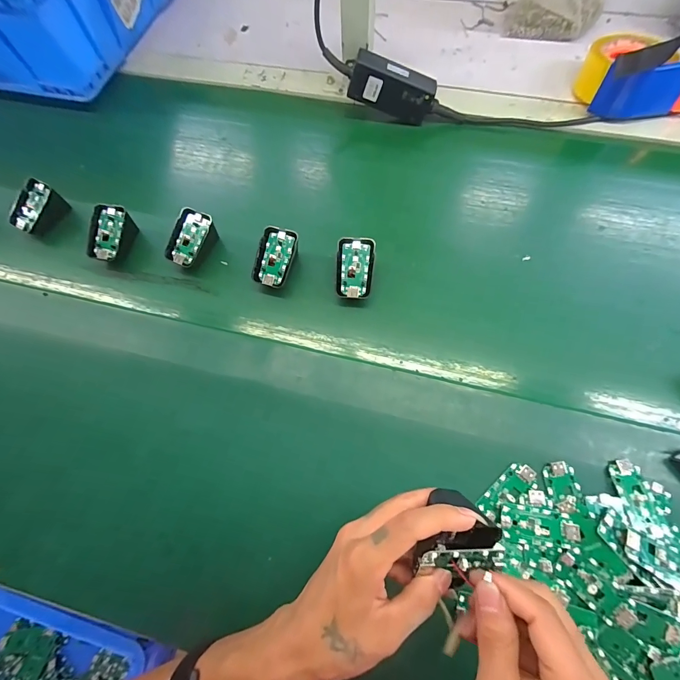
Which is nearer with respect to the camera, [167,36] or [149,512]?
[149,512]

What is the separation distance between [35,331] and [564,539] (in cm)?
63.2

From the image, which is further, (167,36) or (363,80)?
(167,36)

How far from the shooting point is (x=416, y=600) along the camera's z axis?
0.22 m

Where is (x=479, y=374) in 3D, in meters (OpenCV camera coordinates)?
(0.153, 0.038, 0.380)

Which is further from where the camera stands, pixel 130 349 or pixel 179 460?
pixel 130 349

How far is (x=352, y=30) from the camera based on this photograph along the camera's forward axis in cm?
46.2

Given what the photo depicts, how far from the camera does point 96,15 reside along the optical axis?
540mm

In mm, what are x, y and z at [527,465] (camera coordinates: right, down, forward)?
(181, 122, 333)

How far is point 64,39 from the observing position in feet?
1.64

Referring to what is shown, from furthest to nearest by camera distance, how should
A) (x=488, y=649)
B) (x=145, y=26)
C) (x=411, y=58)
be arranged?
(x=145, y=26) → (x=411, y=58) → (x=488, y=649)

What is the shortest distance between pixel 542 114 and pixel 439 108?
0.15 meters

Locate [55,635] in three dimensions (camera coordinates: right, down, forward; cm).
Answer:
(-46.4, 48.3, 55.7)

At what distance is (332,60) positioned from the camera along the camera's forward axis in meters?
0.47

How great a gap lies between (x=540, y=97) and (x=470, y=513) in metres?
0.60

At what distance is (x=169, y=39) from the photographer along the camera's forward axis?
2.024 feet

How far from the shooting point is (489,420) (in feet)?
1.16

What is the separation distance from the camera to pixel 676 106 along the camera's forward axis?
475 mm

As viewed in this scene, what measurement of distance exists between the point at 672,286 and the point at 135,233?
68.9 cm

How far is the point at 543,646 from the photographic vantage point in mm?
193

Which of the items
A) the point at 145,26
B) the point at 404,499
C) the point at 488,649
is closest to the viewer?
the point at 488,649

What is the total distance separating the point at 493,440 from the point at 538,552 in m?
0.10

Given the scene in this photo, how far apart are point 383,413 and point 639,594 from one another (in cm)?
25.5
